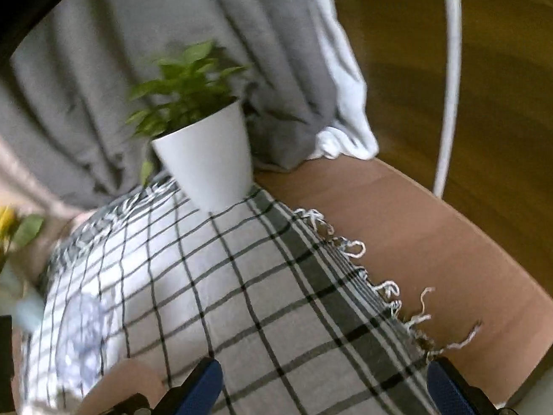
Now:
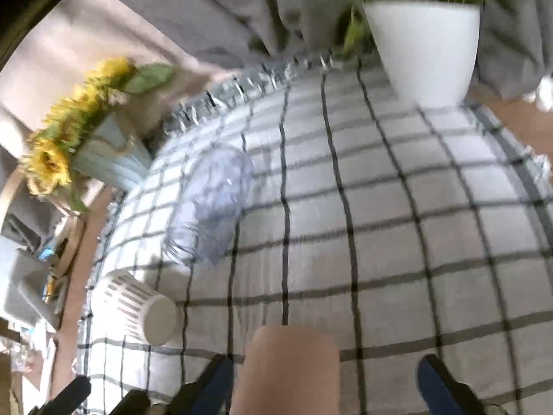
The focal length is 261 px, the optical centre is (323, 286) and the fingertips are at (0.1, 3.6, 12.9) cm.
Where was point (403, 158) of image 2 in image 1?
[194, 267]
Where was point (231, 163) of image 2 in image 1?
[92, 303]
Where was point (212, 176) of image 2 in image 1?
[82, 316]
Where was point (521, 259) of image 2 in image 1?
[286, 313]
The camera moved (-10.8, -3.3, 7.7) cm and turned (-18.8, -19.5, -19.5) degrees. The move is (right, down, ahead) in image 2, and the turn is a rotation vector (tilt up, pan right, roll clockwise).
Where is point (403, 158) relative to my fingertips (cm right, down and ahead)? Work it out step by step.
Match in image 1: (194, 267)
Lens distortion: too large to triangulate
Depth by eye ≈ 23.6 cm
Right of the camera ≈ 8.2 cm
Down from the camera ≈ -13.2 cm
From the fingertips = (right, down, depth) - fingertips = (8.2, -13.2, 23.6) - (0.1, 3.6, 12.9) = (8.1, -16.8, 10.7) cm
Between the fingers? no
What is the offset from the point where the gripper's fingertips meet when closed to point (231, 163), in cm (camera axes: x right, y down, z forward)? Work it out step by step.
Match in image 1: (92, 303)
Lens distortion: too large to triangulate
Depth by eye ≈ 22.9 cm
Right of the camera ≈ -9.3 cm
Down from the camera ≈ -12.4 cm
From the fingertips = (right, down, depth) - fingertips = (-9.3, -12.4, 22.9) - (0.1, 3.6, 12.9) = (-9.4, -16.0, 10.0) cm
Between the fingers? no
